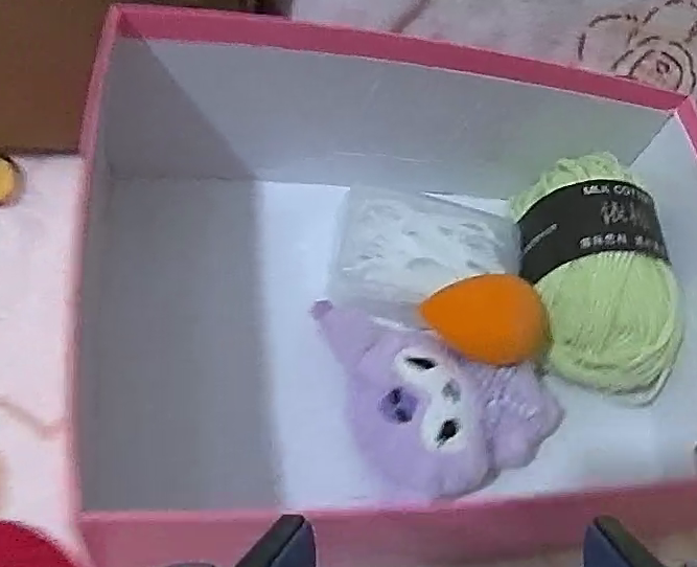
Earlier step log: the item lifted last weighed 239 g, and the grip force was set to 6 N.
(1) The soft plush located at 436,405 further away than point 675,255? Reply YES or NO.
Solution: NO
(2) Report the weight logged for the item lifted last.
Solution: The item lifted last weighed 239 g.
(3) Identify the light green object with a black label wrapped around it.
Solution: It is a ball of yarn.
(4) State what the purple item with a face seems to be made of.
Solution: It seems to be made of soft, fuzzy fabric.
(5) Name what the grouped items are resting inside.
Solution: A pink-rimmed box with a white interior
